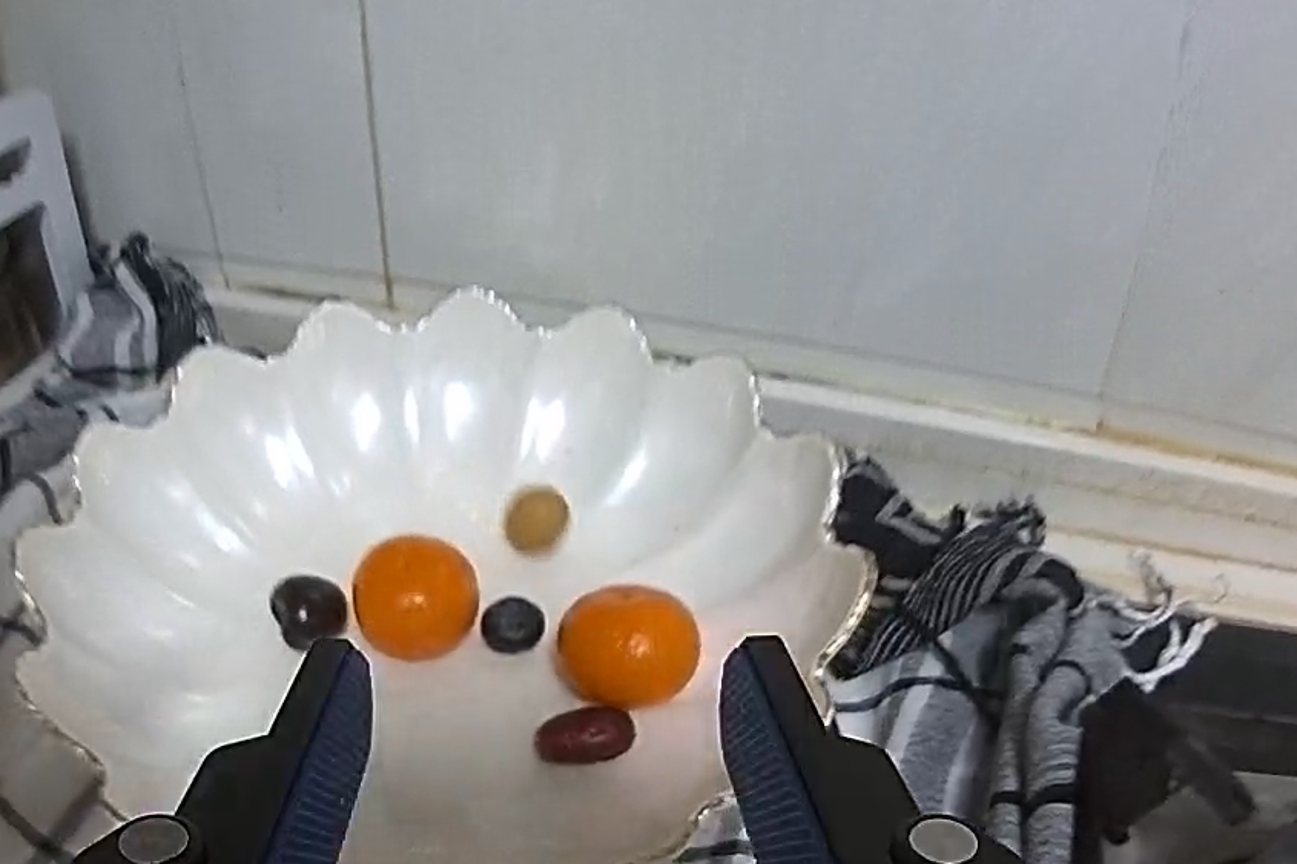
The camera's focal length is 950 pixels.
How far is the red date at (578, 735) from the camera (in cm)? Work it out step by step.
True size ~ 3.2 cm
Opposite edges: (534, 735), (634, 735)
Size in the image = 634 - 534 = 100 px
Depth = focal length * true size / size in the image = 950 * 3.2 / 100 = 30.4 cm
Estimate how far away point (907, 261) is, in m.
0.367
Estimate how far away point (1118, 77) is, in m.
0.292
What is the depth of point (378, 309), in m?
0.471
